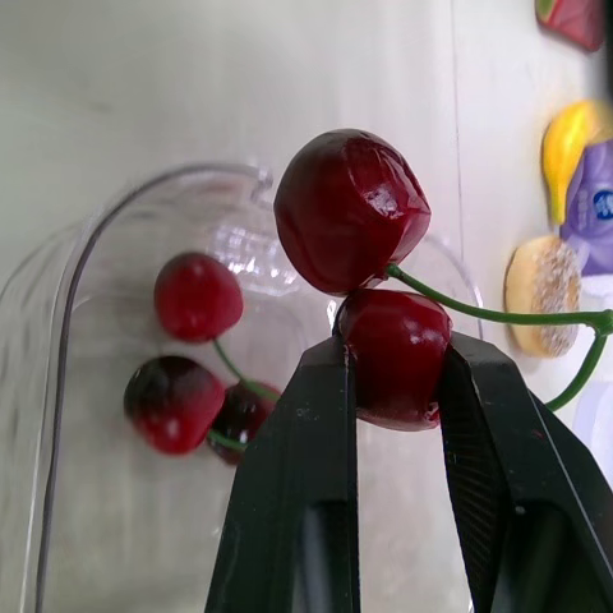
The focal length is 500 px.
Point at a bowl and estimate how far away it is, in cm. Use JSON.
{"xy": [93, 522], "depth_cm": 16.0}
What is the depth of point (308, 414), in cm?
6.8
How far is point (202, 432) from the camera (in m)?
0.172
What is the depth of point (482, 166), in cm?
36.0
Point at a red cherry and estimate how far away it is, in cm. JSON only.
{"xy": [351, 211], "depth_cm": 8.9}
